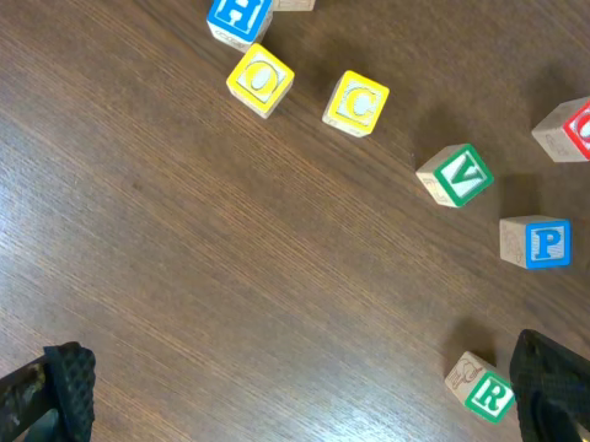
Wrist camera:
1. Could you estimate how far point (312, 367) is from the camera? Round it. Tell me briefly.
That's 12 inches.
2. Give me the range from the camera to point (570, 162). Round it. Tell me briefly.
Around 11 inches.
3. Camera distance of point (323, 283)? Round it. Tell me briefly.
Depth: 11 inches.
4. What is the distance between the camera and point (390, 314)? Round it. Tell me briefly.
Point (390, 314) sits about 12 inches away.
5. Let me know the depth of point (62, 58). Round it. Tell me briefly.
Looks like 10 inches.
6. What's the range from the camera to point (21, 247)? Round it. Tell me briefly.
The camera is 11 inches from point (21, 247).
